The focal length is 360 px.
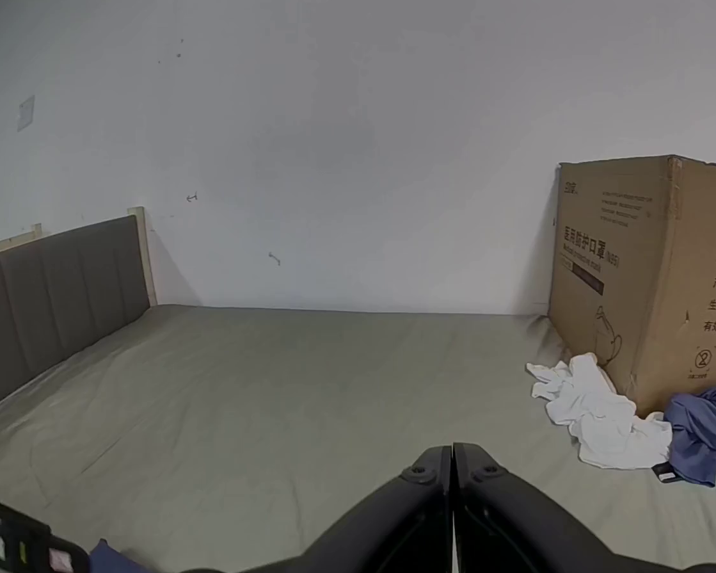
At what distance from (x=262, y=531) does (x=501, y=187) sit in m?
1.038

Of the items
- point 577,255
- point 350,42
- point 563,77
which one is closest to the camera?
point 577,255

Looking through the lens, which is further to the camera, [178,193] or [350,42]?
[178,193]

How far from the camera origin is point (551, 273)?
104.7cm

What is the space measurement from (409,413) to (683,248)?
56.4cm

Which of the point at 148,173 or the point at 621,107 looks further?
the point at 148,173

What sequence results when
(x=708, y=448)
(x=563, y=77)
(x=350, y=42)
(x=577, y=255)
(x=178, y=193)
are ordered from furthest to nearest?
(x=178, y=193) → (x=350, y=42) → (x=563, y=77) → (x=577, y=255) → (x=708, y=448)

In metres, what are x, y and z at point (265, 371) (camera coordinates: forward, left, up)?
(0.838, 0.224, -0.195)

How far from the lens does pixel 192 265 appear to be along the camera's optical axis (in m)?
1.338

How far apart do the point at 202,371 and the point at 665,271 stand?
3.234 ft

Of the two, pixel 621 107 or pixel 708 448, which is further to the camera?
pixel 621 107

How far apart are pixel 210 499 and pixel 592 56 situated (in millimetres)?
1433

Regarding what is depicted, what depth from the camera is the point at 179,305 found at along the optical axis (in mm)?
1365

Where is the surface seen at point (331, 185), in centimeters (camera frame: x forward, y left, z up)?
(113.6, 9.2, 31.4)

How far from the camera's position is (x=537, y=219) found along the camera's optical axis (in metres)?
1.014

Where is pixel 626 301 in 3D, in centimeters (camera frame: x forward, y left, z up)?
(54.1, -48.7, -2.7)

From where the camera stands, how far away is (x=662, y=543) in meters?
0.265

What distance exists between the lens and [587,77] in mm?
843

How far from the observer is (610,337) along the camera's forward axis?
23.65 inches

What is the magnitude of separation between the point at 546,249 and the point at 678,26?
3.196ft

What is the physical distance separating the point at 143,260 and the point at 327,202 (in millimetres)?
810

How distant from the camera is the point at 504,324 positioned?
40.15 inches

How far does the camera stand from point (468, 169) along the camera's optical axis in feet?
3.362
